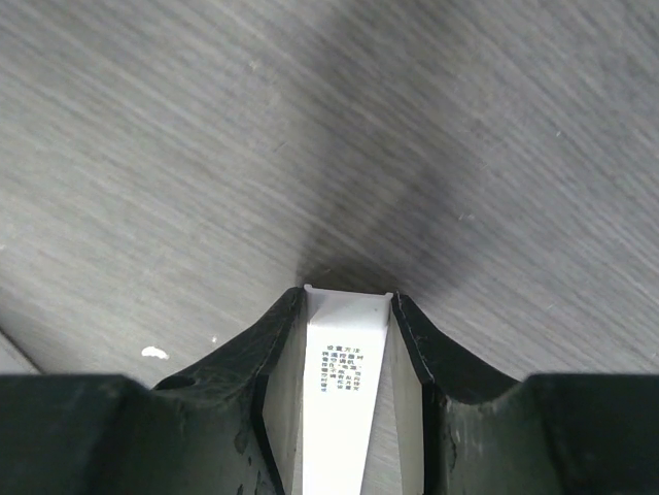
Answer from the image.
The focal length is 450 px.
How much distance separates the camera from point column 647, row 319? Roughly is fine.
Maybe 15 cm.
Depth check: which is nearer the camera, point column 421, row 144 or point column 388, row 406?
Closer: point column 421, row 144
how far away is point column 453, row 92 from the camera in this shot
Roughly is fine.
Close to 11 cm.
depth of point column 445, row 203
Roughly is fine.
I'd estimate 13 cm.
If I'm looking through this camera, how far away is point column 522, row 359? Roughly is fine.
Point column 522, row 359 sits about 16 cm away.
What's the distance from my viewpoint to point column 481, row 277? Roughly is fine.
It's roughly 14 cm from the lens.
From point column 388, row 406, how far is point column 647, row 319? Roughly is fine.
Estimated: 10 cm.
